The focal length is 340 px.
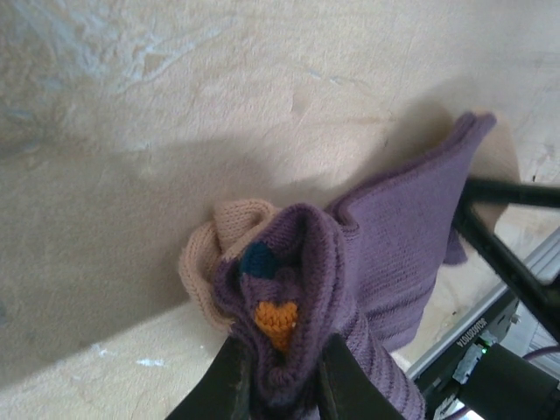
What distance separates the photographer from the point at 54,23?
60 millimetres

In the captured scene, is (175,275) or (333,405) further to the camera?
(175,275)

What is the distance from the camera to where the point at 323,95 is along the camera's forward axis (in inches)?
4.10

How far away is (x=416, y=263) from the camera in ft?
0.446

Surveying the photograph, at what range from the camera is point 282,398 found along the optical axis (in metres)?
0.071

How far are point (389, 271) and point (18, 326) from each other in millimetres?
116

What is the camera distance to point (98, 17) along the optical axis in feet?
0.209

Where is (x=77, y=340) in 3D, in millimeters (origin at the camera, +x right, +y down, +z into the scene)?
(-50, 33, 85)

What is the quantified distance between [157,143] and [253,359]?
53 millimetres

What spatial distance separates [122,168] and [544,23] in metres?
0.221

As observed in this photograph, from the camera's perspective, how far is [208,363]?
116 millimetres

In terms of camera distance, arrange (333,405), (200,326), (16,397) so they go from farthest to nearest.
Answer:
(200,326) > (16,397) > (333,405)

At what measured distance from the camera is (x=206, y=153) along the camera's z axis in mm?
88

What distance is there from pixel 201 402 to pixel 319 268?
0.040 m

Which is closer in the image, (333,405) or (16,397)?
(333,405)

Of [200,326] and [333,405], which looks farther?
[200,326]

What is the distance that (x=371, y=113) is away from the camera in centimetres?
12.1

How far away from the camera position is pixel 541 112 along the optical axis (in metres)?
0.220

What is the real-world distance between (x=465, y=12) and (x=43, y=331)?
0.576ft

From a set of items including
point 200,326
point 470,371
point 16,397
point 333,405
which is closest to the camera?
point 333,405

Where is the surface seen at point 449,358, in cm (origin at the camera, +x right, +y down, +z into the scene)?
(14.2, 12.4, 27.8)

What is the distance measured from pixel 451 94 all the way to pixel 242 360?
14.0 cm

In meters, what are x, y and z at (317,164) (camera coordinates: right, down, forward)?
(0.013, -0.014, 0.113)
